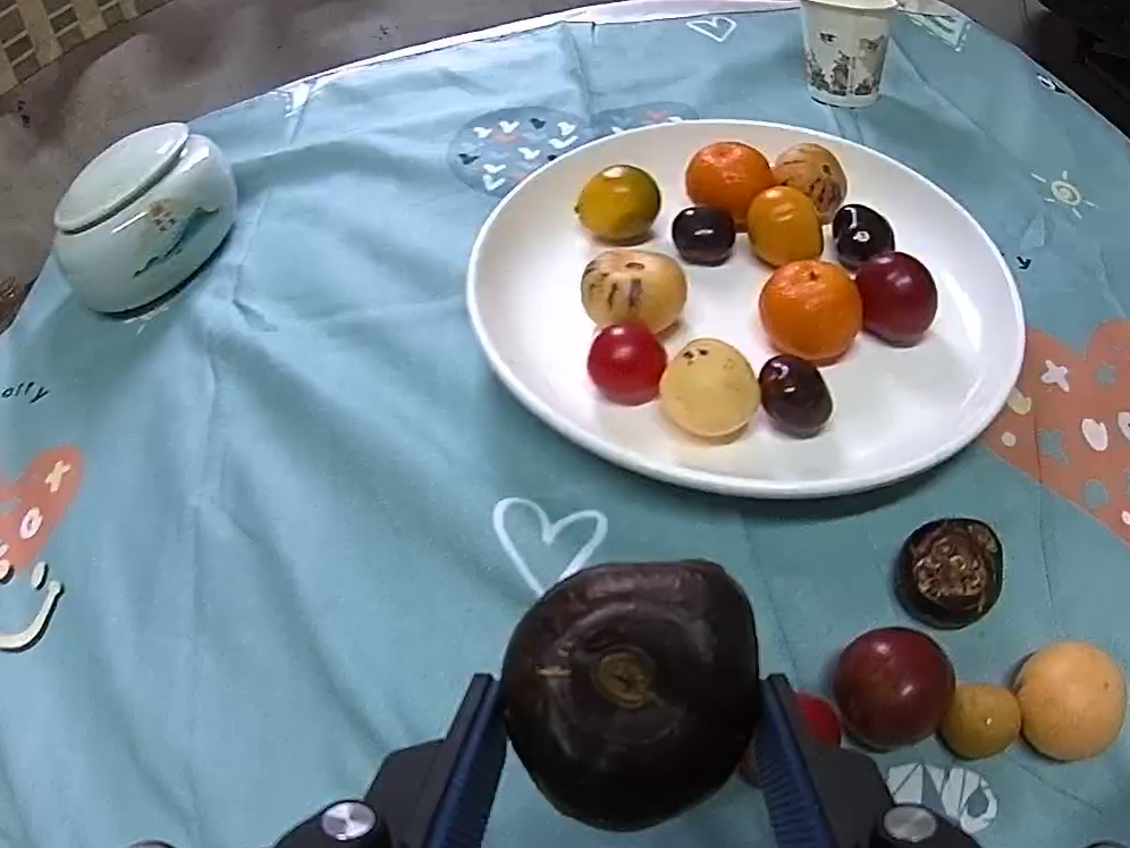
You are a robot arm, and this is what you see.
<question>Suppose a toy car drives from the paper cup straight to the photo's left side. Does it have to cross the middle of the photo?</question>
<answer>yes</answer>
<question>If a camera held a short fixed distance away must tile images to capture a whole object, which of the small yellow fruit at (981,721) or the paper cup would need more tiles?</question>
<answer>the paper cup</answer>
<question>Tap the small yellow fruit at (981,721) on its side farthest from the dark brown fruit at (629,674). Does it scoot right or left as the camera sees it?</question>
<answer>left</answer>
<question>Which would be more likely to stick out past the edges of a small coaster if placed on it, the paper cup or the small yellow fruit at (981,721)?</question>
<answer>the paper cup</answer>
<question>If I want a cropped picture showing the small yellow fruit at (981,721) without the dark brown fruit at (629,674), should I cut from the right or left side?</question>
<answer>left</answer>
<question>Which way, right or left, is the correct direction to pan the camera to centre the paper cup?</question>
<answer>right</answer>
